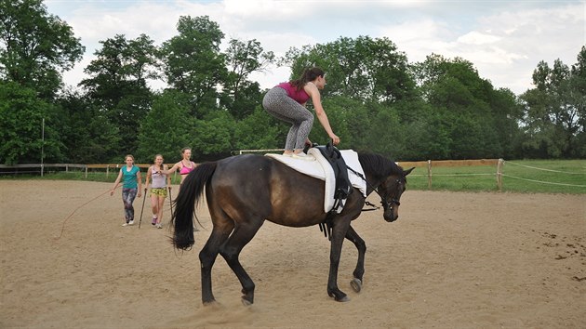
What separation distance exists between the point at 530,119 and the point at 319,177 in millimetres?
62296

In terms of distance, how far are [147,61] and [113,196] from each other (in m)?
30.2

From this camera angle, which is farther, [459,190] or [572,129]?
[572,129]

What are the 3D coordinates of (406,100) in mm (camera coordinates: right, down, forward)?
(15346, -8652, 57219)

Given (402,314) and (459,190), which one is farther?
(459,190)

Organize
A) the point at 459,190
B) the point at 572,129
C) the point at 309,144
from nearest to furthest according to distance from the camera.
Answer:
the point at 309,144
the point at 459,190
the point at 572,129

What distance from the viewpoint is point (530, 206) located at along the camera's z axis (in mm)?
13875

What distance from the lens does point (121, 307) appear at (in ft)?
16.7

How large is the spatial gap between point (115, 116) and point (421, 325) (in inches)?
1724

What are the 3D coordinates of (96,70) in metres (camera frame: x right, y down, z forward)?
(-20.75, -9.96, 44.44)

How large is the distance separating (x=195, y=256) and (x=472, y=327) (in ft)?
15.9

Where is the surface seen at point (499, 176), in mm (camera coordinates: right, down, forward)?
(9336, 527, 19094)

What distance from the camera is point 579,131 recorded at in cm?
5544

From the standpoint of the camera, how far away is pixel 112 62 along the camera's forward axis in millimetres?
44719

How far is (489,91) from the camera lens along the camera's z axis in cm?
6881

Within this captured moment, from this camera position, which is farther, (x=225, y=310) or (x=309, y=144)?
(x=309, y=144)

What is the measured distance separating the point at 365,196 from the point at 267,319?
2.16 meters

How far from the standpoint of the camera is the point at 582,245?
8273mm

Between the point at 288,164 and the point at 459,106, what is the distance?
210 ft

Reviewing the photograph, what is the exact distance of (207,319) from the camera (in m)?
4.72

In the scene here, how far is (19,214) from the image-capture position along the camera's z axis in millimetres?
12961

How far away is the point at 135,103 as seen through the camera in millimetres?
44156

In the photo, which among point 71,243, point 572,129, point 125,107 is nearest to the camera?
point 71,243
